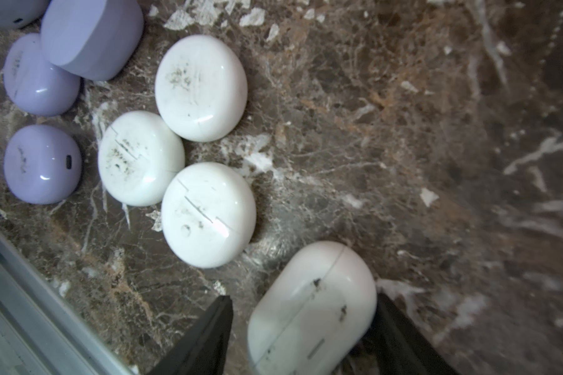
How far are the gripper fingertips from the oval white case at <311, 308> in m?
0.016m
